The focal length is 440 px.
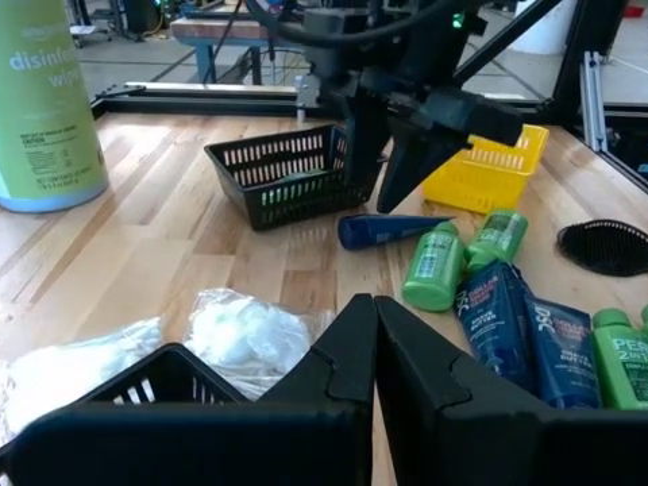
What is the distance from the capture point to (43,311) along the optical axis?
31.8cm

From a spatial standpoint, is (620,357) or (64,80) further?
(64,80)

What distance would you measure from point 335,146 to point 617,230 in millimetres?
300

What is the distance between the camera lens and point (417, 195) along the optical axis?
48.2cm

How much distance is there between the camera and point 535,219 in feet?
1.44

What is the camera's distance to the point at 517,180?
0.40 meters

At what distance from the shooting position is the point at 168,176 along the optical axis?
510 millimetres

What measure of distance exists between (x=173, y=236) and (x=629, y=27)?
675.1cm

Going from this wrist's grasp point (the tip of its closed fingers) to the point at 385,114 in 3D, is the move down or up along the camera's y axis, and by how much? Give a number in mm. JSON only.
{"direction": "up", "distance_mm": 118}

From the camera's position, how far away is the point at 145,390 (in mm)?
213

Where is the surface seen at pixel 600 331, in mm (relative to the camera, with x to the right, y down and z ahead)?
(179, 57, 276)

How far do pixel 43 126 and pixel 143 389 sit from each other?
303 mm

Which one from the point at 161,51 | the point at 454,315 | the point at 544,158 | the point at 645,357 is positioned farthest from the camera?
the point at 161,51

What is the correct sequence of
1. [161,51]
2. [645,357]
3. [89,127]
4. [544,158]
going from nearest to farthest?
[645,357]
[89,127]
[544,158]
[161,51]

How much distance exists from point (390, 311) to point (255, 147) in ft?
1.31

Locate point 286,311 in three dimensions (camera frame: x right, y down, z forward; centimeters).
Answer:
(-2.7, 5.0, 32.2)

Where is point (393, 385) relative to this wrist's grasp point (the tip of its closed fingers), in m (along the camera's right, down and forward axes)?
(0.000, 0.007, -0.028)

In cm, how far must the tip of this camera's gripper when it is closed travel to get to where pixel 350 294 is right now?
22.9

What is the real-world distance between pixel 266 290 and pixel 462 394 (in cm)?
28.9

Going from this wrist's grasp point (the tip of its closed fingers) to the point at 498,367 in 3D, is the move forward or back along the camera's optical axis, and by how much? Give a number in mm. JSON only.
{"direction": "forward", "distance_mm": 139}

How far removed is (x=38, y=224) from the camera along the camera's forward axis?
0.42 meters

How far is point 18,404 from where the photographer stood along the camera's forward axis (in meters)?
0.23

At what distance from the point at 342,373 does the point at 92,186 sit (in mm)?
460

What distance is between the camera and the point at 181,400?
222mm

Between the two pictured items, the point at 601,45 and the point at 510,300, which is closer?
the point at 510,300

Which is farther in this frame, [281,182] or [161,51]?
[161,51]

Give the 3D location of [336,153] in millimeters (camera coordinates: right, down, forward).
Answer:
(15, -102, 501)
